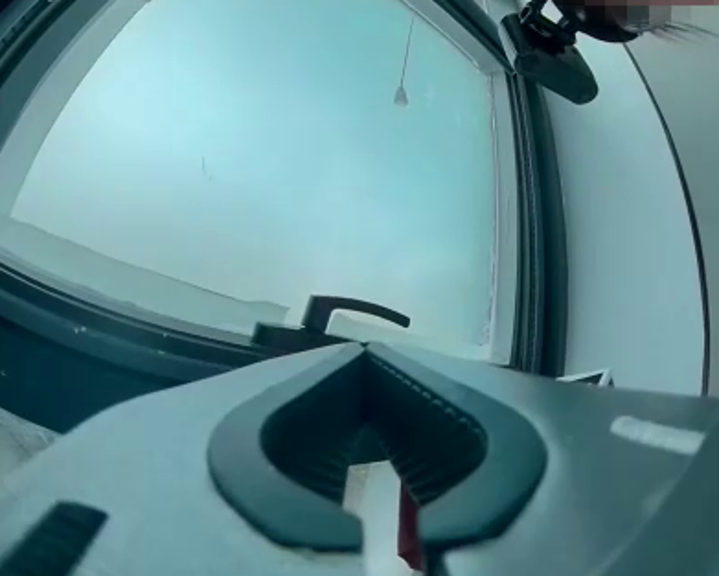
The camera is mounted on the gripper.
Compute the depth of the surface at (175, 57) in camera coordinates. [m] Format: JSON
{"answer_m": 0.218}

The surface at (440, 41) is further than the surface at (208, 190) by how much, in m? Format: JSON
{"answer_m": 0.218}

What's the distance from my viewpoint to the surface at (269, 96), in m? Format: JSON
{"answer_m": 0.286}

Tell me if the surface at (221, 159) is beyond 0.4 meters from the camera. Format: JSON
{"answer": false}

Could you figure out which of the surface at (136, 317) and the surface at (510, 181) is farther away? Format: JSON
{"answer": "surface at (510, 181)"}

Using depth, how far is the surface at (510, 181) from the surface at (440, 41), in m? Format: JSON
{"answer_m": 0.382}

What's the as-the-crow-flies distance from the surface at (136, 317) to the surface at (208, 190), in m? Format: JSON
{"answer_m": 0.146}

